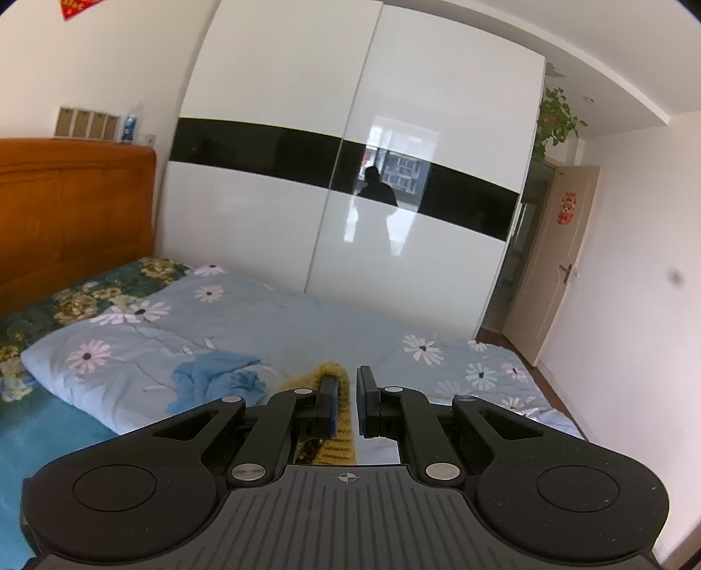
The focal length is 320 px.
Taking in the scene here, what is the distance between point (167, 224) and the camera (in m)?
1.730

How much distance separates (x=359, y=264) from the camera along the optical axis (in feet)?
5.794

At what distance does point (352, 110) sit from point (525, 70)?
3.644ft

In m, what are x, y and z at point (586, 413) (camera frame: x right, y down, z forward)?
(1.711, 0.804, 1.789)

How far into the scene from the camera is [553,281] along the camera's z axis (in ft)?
8.441

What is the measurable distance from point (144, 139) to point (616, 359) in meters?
3.259

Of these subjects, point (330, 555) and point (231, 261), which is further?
point (231, 261)

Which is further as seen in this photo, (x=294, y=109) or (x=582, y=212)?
(x=582, y=212)

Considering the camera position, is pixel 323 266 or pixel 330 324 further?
pixel 323 266

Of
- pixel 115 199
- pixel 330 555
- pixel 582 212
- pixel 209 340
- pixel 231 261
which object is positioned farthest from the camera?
pixel 582 212

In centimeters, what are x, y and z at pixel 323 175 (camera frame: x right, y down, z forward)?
(-13.9, -66.5, 162.7)

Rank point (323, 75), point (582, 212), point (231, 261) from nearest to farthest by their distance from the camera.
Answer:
1. point (323, 75)
2. point (231, 261)
3. point (582, 212)

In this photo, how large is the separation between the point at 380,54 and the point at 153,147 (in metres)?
1.379

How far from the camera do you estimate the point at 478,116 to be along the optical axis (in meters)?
1.486

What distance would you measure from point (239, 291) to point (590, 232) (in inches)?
106.01

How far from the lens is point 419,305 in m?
1.815

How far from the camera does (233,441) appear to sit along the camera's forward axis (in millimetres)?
74

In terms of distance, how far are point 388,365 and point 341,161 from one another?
1080 mm

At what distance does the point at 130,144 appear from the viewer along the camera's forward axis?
1.206 meters

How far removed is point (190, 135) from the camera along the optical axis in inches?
61.30

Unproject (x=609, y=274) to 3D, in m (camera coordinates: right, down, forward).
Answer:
(1.961, -0.203, 1.875)

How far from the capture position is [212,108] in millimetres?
1508

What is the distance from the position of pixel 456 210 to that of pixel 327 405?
1.745 metres
